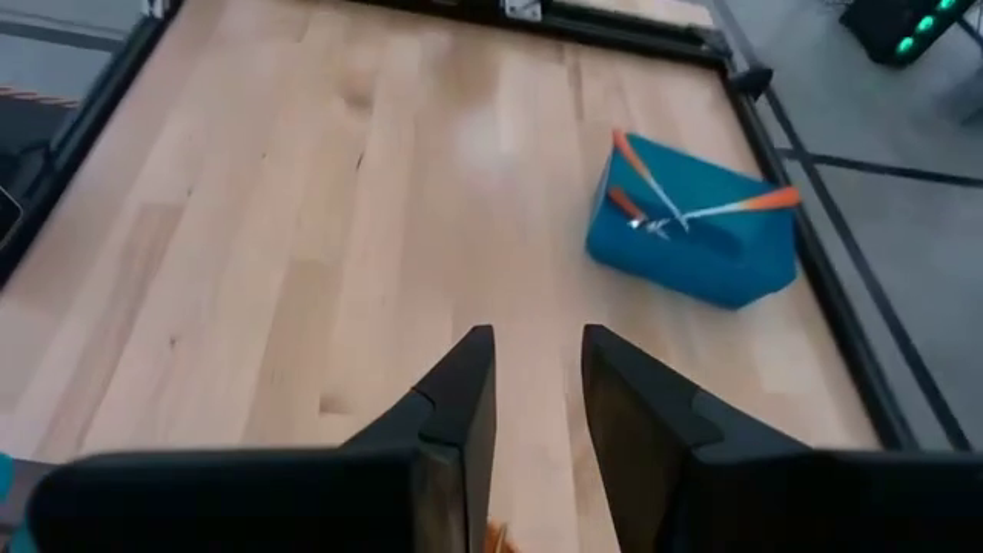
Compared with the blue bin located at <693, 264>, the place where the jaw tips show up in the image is lower.
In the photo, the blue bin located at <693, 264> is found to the right of the gripper.
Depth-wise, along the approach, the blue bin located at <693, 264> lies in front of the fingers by 0.33 metres.
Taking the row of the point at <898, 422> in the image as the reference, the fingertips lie above it.
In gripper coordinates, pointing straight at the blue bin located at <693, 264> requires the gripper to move down.
